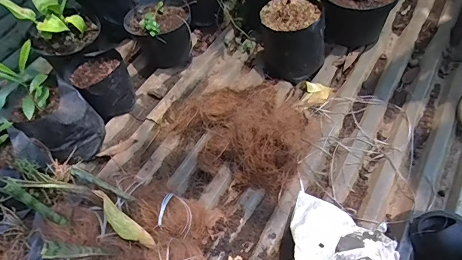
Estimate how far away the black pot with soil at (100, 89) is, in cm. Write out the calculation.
Endpoints: (86, 54), (121, 115)
Real span ≈ 17.4 cm
Apparent span = √((121 - 86)² + (115 - 54)²) = 70 px
Focal length ≈ 370 px
Distance = focal length × real span / apparent span = 370 × 17.4 / 70 = 92.0 cm
